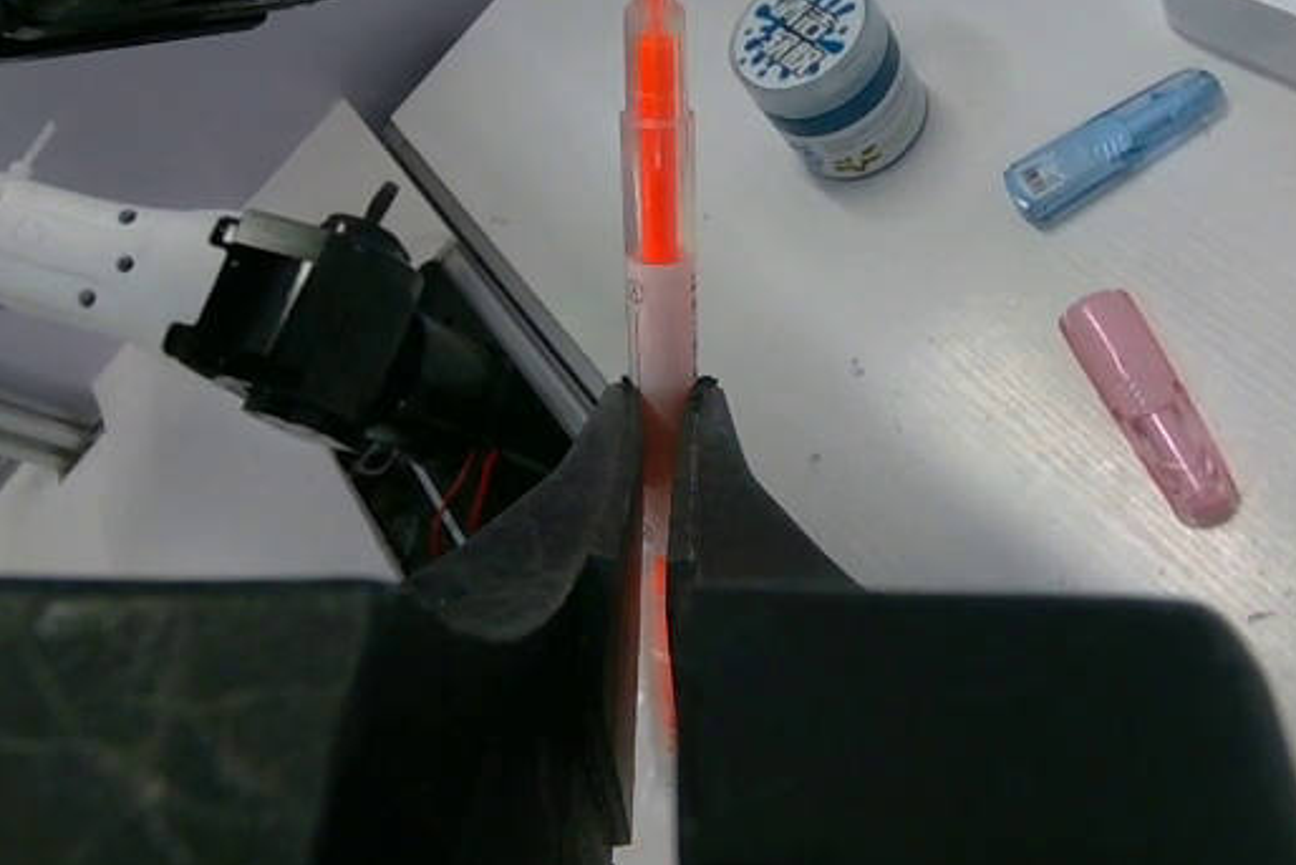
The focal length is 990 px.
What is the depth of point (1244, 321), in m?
0.334
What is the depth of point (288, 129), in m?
0.672
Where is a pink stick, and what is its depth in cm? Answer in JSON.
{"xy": [1151, 407], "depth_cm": 32.7}
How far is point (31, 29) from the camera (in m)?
0.128
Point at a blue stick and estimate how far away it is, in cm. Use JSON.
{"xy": [1113, 145], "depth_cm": 37.4}
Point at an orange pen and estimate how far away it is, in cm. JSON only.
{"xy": [654, 167], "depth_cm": 13.1}
